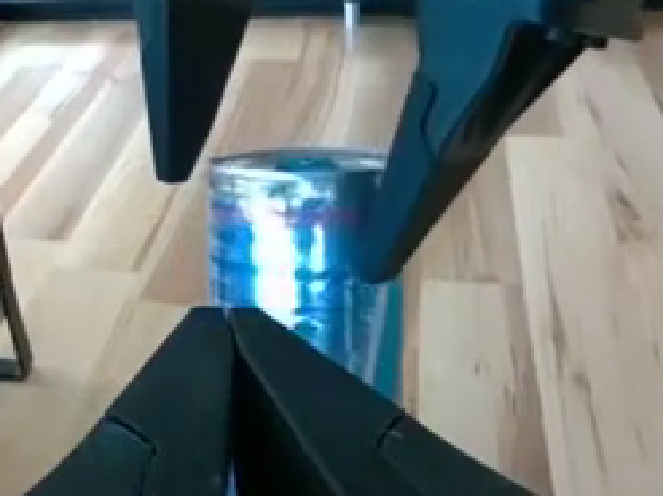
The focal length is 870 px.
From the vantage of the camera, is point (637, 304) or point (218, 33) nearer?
point (218, 33)

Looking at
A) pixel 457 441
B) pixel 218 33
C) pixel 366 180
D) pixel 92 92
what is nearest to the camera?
pixel 366 180

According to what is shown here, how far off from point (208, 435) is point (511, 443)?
0.910 ft

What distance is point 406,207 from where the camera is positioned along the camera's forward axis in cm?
19.7

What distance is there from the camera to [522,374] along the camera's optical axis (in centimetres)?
36.5

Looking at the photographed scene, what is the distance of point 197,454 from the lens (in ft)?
0.223

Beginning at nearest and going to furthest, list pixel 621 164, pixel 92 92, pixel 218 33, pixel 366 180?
pixel 366 180 < pixel 218 33 < pixel 621 164 < pixel 92 92

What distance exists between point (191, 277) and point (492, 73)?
26.2 cm

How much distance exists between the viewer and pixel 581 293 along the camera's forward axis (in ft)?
1.336

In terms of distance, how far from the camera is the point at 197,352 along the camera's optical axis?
0.090m

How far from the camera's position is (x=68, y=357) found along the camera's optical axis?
36.7 cm

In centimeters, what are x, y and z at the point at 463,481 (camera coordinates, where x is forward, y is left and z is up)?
(6.7, -0.9, -1.7)

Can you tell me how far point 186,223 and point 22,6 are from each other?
39.1cm

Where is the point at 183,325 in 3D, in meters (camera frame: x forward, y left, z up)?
(0.099, 0.017, -0.009)

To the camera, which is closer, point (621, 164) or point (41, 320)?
point (41, 320)

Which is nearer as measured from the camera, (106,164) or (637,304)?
(637,304)

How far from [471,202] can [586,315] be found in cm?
9.7

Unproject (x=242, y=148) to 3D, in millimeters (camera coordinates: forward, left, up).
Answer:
(522, 54, 60)

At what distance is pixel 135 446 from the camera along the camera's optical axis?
0.224ft

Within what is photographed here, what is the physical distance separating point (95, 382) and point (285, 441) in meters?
0.297

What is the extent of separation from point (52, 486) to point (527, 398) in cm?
30.8

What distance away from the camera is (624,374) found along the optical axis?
1.200 ft

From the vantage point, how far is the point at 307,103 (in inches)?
22.58
